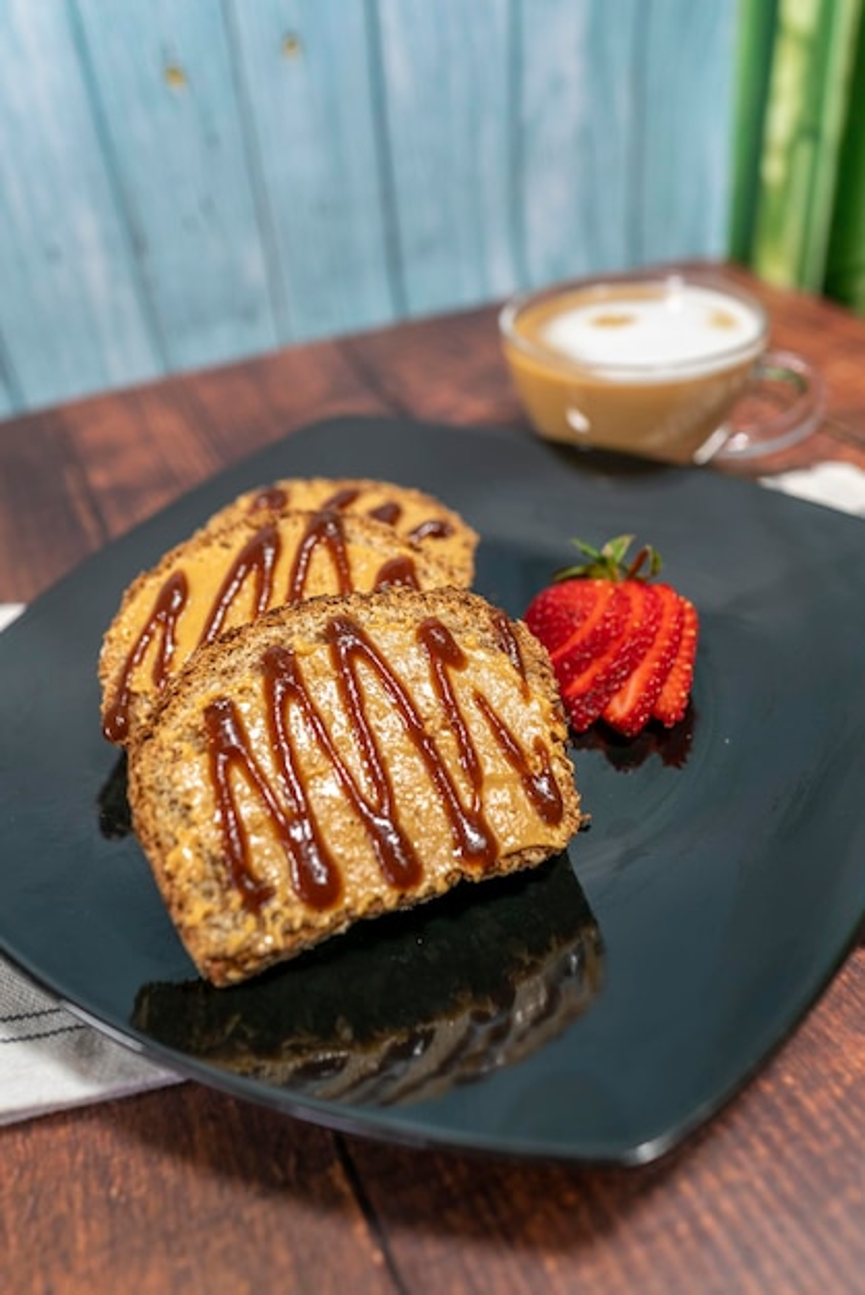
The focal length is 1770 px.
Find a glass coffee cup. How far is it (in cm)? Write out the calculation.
Pixel: (657, 371)
Edges: (503, 338), (822, 404)
Apparent size = sqrt((822 - 503)^2 + (404 - 338)^2) = 326 px
Actual size ≈ 10.7 cm
Depth = focal length * actual size / apparent size = 1770 * 10.7 / 326 = 58.1 cm
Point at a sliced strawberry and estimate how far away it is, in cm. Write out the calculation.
Pixel: (617, 640)
Edges: (580, 540), (644, 727)
Apparent size = sqrt((644 - 580)^2 + (727 - 540)^2) = 198 px
Actual size ≈ 4.9 cm
Depth = focal length * actual size / apparent size = 1770 * 4.9 / 198 = 43.8 cm
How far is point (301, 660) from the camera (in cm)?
39.8
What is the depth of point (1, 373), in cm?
78.7
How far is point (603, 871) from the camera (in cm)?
38.5
